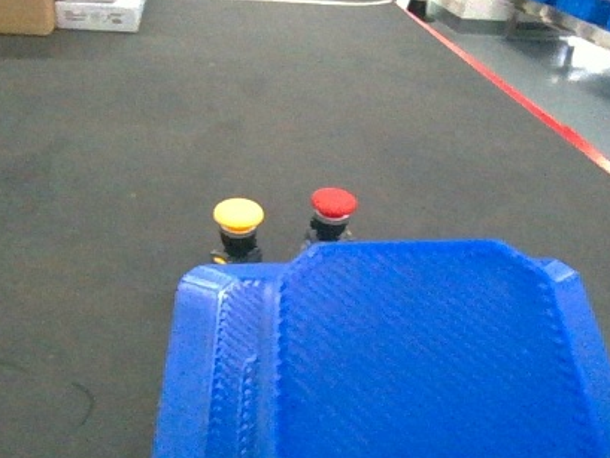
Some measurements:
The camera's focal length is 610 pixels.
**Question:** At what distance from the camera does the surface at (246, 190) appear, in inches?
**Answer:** Around 26.5 in

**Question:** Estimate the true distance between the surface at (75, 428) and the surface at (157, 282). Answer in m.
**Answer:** Around 0.158 m

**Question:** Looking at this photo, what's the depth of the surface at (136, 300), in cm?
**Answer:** Around 49.6 cm

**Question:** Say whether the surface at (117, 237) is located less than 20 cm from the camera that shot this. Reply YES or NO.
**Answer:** NO

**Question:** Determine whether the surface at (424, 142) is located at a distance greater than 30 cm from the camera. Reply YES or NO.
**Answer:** YES

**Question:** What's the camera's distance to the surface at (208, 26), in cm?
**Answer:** Around 120.4 cm

